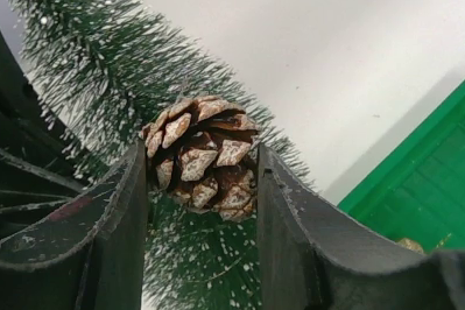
1. What's the camera depth reading for the brown pine cone seen at [201, 138]?
[A] 13.3 cm
[B] 6.8 cm
[C] 3.5 cm
A
